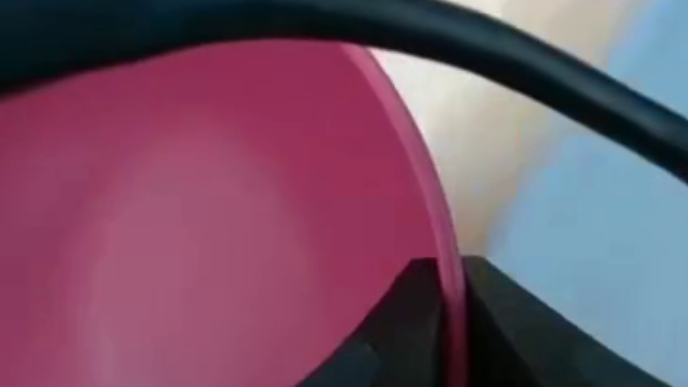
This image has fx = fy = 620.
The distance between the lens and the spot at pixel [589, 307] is 20.4 cm.
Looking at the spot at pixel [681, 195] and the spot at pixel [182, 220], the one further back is the spot at pixel [681, 195].
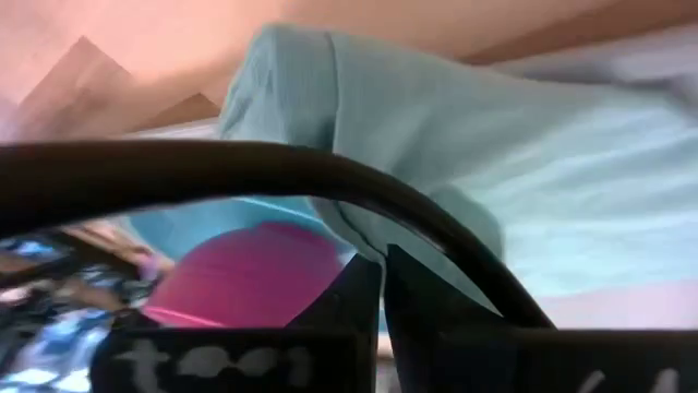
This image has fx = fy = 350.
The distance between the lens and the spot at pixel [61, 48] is 15.6 cm.
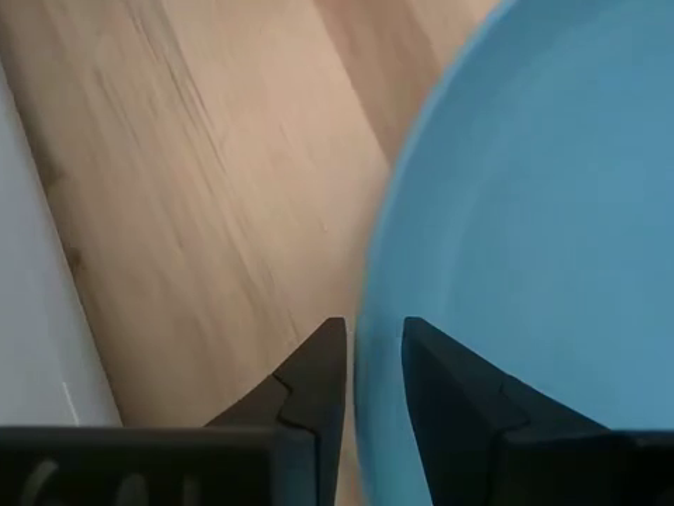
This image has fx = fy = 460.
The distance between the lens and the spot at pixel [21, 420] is 11.9 cm.
